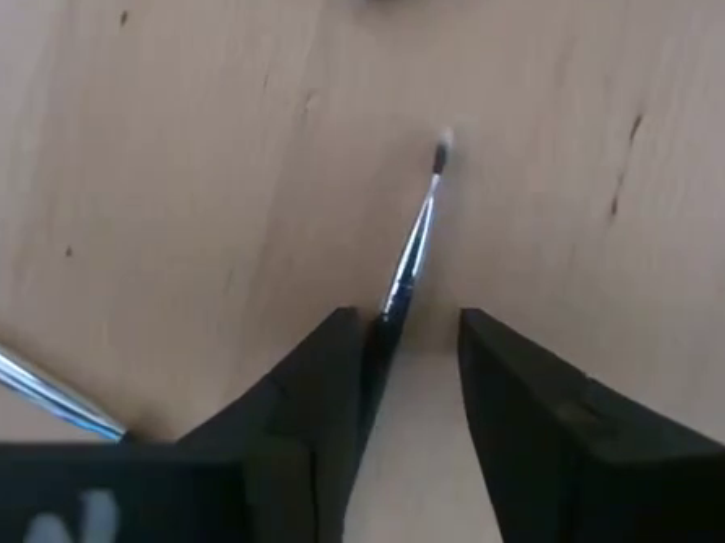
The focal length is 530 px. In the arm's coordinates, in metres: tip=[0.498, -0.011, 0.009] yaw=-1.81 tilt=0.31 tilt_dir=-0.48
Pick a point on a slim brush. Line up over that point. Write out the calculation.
Slim brush: at (407, 267)
Where the gripper would land: (402, 339)
Offset right in the image ~ 0.000 m
Offset up in the image ~ 0.016 m
Image right, in the arm's axes = (cos(yaw), sin(yaw)) = (cos(-1.81), sin(-1.81)) = (-0.237, -0.972)
Image up, in the arm's axes = (-sin(yaw), cos(yaw)) = (0.972, -0.237)
Move = offset right * image right + offset up * image up = 0.000 * (-0.237, -0.972) + 0.016 * (0.972, -0.237) = (0.016, -0.004) m
Goal = tip + move = (0.498, -0.011) + (0.016, -0.004) = (0.514, -0.015) m
Length of the move = sqrt(0.016**2 + (-0.004)**2) = 0.016 m
Lined up to begin with (within 0.02 m)? 0.016 < 0.02, so yes
